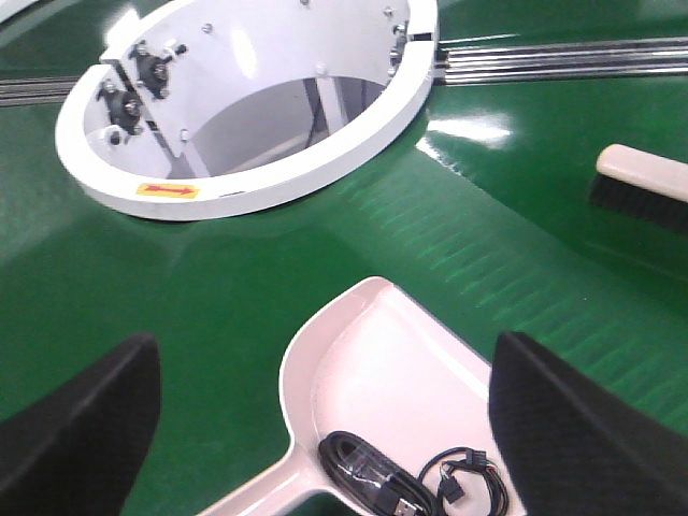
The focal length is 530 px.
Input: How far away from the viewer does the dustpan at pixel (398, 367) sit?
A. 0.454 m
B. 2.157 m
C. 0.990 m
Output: A
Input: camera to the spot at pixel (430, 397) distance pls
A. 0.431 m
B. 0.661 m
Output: A
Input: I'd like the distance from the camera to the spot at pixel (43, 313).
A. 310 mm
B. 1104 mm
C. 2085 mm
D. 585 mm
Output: D
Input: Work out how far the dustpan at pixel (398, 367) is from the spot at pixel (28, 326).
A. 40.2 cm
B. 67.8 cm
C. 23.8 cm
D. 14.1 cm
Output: A
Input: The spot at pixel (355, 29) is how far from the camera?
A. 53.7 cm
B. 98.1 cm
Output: B
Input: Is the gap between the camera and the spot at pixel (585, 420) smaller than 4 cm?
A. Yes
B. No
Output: B
